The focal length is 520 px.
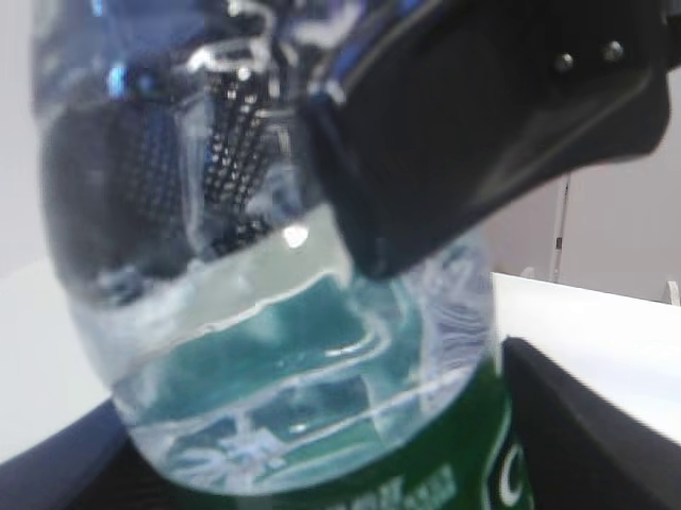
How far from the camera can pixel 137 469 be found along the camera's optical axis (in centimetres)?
8.3

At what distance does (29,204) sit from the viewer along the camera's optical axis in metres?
0.920

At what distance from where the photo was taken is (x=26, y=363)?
69.6 centimetres

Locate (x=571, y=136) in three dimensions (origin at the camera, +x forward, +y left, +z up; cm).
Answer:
(8.2, -3.6, 1.6)

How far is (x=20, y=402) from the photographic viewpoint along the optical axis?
2.070ft

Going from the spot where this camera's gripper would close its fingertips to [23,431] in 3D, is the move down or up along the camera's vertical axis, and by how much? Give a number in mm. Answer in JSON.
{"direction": "down", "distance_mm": 186}

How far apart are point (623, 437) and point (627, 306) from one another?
70.7cm

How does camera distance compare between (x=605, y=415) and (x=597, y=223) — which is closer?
(x=605, y=415)

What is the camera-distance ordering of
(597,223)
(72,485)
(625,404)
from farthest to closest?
(597,223) > (625,404) > (72,485)

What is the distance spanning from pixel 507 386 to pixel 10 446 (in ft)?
2.085

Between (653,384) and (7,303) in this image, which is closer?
(653,384)

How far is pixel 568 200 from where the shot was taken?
1.360m

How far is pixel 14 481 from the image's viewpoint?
0.221ft

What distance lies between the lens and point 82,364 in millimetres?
686

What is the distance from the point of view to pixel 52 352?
715mm

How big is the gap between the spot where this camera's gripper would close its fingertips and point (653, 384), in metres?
0.580

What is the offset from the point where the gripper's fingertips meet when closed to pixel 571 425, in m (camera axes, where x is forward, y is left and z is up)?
(-0.037, -0.034, 0.002)

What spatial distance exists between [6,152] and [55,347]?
36.5cm

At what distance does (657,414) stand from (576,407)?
55.4cm

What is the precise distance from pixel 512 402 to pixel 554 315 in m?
0.642

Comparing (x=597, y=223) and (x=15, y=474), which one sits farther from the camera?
(x=597, y=223)

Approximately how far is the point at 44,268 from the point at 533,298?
2.690ft

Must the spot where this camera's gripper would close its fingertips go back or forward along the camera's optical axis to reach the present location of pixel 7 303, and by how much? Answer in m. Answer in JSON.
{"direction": "forward", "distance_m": 0.716}

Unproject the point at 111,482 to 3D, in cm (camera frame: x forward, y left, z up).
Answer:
(7.4, 3.2, -3.4)

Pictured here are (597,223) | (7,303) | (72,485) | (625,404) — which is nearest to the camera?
(72,485)

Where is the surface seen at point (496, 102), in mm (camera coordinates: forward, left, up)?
(79, -23, 20)

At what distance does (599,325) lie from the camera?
66.8 centimetres
